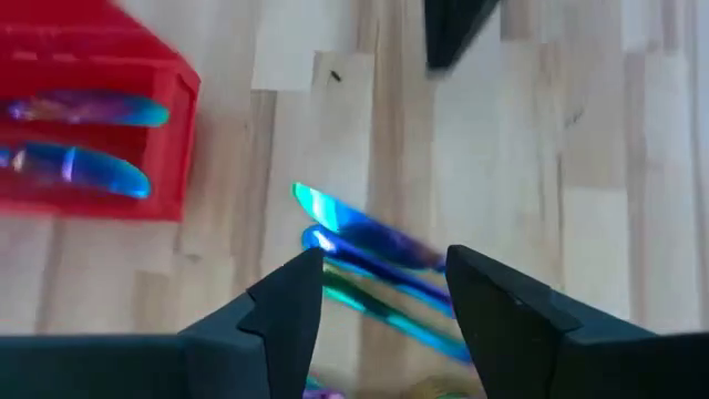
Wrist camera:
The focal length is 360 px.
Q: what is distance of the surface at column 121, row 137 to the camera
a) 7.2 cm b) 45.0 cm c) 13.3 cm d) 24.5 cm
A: d)
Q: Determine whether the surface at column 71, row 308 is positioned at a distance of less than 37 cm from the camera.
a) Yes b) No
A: a)
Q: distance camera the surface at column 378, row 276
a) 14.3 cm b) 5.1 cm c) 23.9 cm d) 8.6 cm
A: c)
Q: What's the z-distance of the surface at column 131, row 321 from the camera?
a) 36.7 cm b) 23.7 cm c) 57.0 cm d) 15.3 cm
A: b)
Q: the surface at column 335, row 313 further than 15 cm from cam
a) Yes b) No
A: a)
